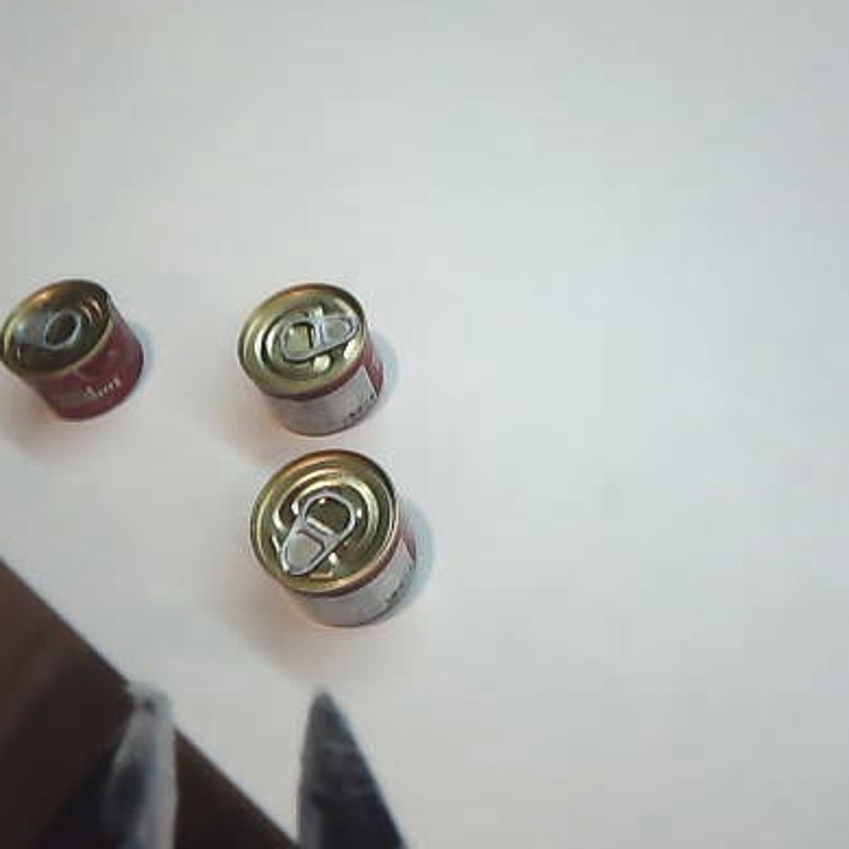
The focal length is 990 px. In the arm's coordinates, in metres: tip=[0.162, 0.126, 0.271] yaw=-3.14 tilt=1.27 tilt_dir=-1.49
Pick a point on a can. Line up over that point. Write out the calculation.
Can: pixel (70, 347)
Spot straight below the gripper: below the image
Error right in the image ≈ -0.166 m
Error up in the image ≈ 0.235 m
Image right, in the arm's axes = (cos(yaw), sin(yaw)) = (cos(-3.14), sin(-3.14)) = (-1.000, -0.002)
Image up, in the arm's axes = (-sin(yaw), cos(yaw)) = (0.002, -1.000)
Move = error right × image right + error up × image up = -0.166 × (-1.000, -0.002) + 0.235 × (0.002, -1.000) = (0.166, -0.235) m
New position = tip + move = (0.162, 0.126) + (0.166, -0.235) = (0.328, -0.109) m
Length of the move = √(0.166² + (-0.235)²) = 0.288 m
Lined up before moving (within 0.02 m)? 0.288 ≥ 0.02, so no
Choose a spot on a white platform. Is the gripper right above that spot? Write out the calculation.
White platform: pixel (632, 96)
Spot straight below the gripper: below the image
Error right in the image ≈ 0.093 m
Error up in the image ≈ 0.370 m
Image right, in the arm's axes = (cos(yaw), sin(yaw)) = (cos(-3.14), sin(-3.14)) = (-1.000, -0.002)
Image up, in the arm's axes = (-sin(yaw), cos(yaw)) = (0.002, -1.000)
Move = error right × image right + error up × image up = 0.093 × (-1.000, -0.002) + 0.370 × (0.002, -1.000) = (-0.092, -0.370) m
New position = tip + move = (0.162, 0.126) + (-0.092, -0.370) = (0.070, -0.244) m
Length of the move = √((-0.092)² + (-0.370)²) = 0.381 m
Lined up (within 0.02 m)? 0.381 ≥ 0.02, so no
